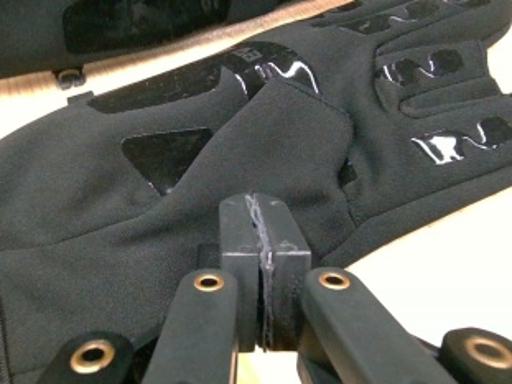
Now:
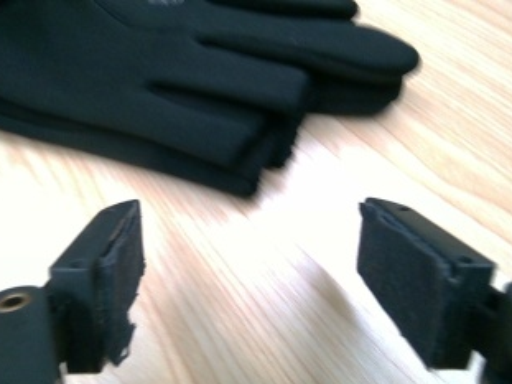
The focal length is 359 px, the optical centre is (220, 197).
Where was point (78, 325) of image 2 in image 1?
on the gripper
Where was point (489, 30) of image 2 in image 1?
out of view
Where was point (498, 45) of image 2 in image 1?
out of view
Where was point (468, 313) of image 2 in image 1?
on the gripper
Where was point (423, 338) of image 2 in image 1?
on the gripper
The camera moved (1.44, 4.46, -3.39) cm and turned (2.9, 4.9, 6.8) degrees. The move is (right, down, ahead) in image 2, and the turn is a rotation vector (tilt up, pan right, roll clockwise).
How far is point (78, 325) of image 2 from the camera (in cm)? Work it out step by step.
Match in image 1: it moves with the camera, so can't triangulate
Depth ~ 6.3 cm
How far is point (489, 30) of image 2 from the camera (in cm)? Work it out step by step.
Match in image 1: out of view, so can't triangulate
Depth ~ 17.3 cm
